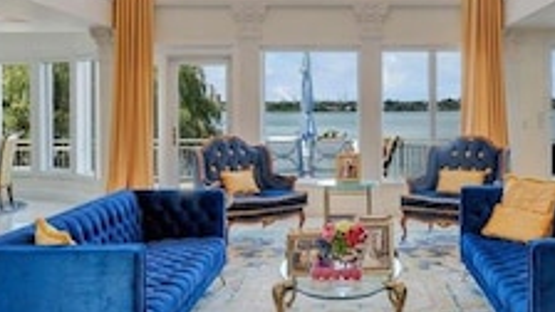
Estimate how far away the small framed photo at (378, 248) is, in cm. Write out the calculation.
Edge pixels: (378, 216), (381, 273)
Physical span ~ 36.7 cm
Span in the image = sqrt((381 - 378)**2 + (273 - 216)**2) = 57 px
Focal length ~ 670 px
Depth = focal length * physical span / span in the image = 670 * 36.7 / 57 = 431.4 cm
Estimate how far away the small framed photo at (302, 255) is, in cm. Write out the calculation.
Edge pixels: (302, 229), (297, 281)
Physical span ~ 33.0 cm
Span in the image = sqrt((302 - 297)**2 + (281 - 229)**2) = 52 px
Depth = focal length * physical span / span in the image = 670 * 33.0 / 52 = 425.2 cm
